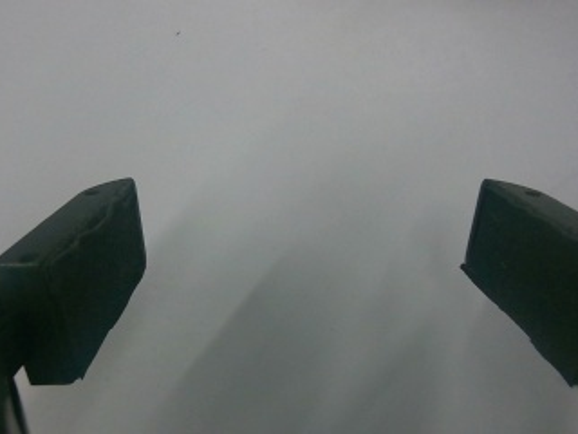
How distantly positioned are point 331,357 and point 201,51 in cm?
15.0

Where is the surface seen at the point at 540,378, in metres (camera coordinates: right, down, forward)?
(0.067, 0.043, 0.105)

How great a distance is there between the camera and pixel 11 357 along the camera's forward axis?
6.0cm

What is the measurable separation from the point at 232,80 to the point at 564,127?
0.132 meters

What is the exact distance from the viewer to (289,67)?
0.174m

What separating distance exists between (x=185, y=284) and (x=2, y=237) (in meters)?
0.079

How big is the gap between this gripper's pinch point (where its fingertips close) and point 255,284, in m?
0.035

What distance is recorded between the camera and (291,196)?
0.465 ft

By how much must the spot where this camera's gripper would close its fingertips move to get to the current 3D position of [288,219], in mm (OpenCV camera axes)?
(-3, 6, 30)

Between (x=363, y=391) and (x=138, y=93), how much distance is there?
15.5cm

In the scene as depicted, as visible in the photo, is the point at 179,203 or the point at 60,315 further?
the point at 179,203

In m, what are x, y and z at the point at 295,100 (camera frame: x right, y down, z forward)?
(0.003, -0.049, 0.165)

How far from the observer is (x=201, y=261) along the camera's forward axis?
0.133m

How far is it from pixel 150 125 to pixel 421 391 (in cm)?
14.2

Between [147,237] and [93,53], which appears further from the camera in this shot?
[93,53]

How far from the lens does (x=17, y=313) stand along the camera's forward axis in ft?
0.202

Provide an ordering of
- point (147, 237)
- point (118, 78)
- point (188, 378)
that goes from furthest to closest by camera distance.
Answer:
point (118, 78) > point (147, 237) > point (188, 378)

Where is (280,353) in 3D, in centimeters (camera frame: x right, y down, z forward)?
(-0.2, 4.0, 11.5)

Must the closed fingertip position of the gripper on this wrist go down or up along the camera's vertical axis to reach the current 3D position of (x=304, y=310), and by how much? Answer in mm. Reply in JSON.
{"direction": "down", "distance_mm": 33}

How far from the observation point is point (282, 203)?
14.1cm

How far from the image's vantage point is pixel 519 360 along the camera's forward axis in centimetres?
10.7

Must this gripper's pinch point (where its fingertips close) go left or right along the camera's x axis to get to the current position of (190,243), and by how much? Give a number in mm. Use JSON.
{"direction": "left", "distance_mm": 37}

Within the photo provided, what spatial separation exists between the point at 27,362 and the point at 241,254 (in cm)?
7.5

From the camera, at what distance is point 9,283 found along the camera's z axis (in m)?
0.060

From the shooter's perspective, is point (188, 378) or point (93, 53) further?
point (93, 53)

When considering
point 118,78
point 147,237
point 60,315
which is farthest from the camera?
point 118,78

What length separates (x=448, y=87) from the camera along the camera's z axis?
0.521 feet
